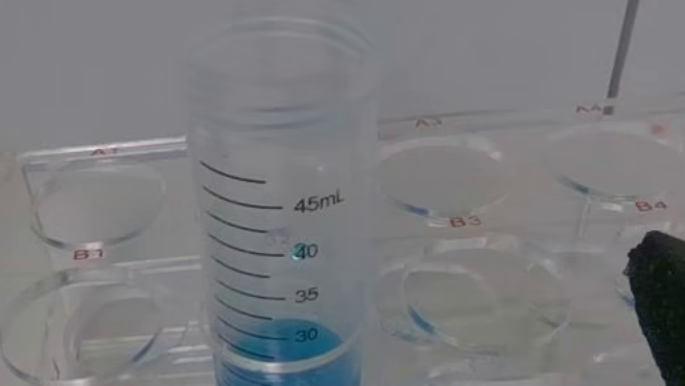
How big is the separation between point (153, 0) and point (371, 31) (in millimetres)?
78

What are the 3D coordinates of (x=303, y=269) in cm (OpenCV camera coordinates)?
(-0.6, 1.2, 13.5)

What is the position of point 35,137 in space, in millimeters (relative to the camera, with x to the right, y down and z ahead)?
(-121, -22, 329)

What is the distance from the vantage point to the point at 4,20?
300mm

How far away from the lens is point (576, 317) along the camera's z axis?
0.24 m

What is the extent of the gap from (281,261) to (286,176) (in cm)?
1.6

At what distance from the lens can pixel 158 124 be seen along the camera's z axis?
329 millimetres

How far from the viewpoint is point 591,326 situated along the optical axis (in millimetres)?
239

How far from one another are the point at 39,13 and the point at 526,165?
0.17 m

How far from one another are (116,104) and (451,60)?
125mm

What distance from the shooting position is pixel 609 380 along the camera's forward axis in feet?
0.72

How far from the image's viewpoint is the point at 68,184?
0.847 ft

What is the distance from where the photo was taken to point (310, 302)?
0.459 ft

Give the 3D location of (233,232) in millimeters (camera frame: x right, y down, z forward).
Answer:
(-17, 6, 131)

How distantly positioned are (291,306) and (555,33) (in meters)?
0.22

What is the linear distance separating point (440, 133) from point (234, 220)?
143 millimetres

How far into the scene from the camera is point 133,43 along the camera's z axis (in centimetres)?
31.0

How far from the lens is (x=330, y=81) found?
1.062ft
